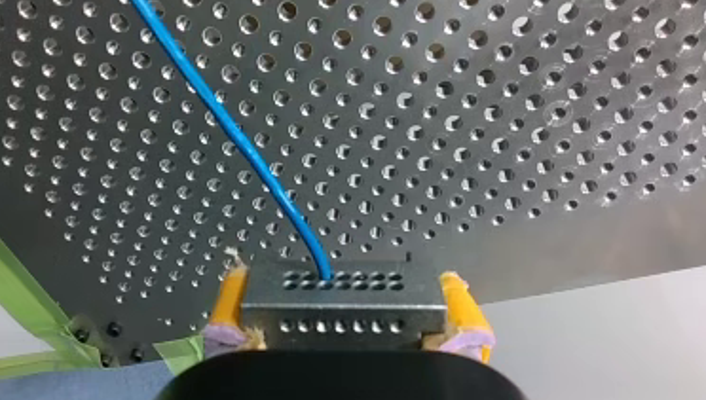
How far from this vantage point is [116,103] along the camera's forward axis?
0.990 feet

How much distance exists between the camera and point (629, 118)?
0.29 meters

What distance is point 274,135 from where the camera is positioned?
1.011 feet

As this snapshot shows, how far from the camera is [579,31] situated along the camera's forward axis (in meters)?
0.27

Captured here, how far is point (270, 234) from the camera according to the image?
35.2 centimetres

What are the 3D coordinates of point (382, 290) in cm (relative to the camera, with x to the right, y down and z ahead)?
(0.6, 1.9, 11.6)

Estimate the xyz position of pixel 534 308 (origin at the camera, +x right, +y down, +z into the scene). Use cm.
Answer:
(12.5, 7.5, 40.0)

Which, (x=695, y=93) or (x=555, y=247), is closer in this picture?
(x=695, y=93)

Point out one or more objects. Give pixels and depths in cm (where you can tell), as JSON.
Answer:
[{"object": "blue cable", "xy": [236, 133]}, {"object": "connector", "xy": [340, 290], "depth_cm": 11.6}]

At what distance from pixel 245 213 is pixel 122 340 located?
0.546 feet

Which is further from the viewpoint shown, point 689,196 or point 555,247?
point 555,247

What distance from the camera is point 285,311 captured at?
0.11 m

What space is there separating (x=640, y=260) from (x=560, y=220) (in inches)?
2.35

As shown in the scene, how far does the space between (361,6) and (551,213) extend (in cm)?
16.0

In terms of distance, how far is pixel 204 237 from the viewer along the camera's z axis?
356mm

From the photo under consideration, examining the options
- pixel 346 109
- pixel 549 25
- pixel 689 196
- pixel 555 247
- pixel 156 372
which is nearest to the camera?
pixel 549 25

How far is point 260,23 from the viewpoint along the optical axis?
27.1 cm

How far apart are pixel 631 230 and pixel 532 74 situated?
12.0cm
